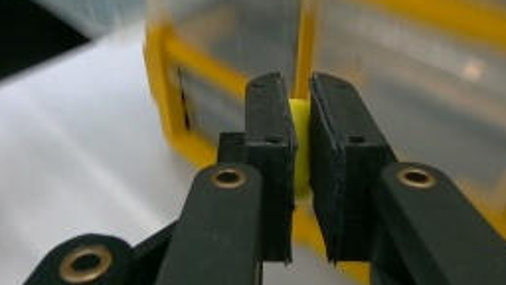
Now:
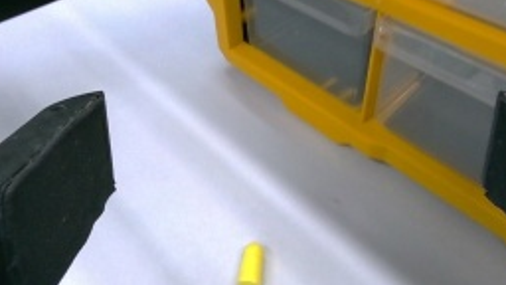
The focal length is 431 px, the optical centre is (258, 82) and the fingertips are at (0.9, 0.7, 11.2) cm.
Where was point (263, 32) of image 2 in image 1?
[203, 126]
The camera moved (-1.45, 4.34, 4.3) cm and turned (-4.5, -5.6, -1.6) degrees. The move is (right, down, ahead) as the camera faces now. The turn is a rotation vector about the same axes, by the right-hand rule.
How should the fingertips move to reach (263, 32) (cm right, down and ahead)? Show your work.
Match in image 1: (203, 126)
Lens distortion: small
Corrected for the turn = (203, 126) rotated by (4.5, 5.6, 1.6) degrees = (245, 91)
Disparity in y = 91 − 32 = 59 px
Pixels from centre = 91 − 82 = 9 px
Depth = (focal length × move down − pixels from centre × move ahead) / disparity = (431 × 4.34 − 9 × 4.3) / 59 = (1870.54 − 38.7) / 59 = 1831.84 / 59 = 31.0 cm
Right of the camera = (x − centre x) × depth / focal length = (263 − 258) × 31.0 / 431 = 0.4 cm
Down from the camera = (y − centre y) × depth / focal length = (32 − 82) × 31.0 / 431 = -3.6 cm
Offset = (right, down, depth) − fingertips = (0.4, -3.6, 31.0) − (0.9, 0.7, 11.2) = (-0.5, -4.3, 19.8) cm
Between the fingers? no
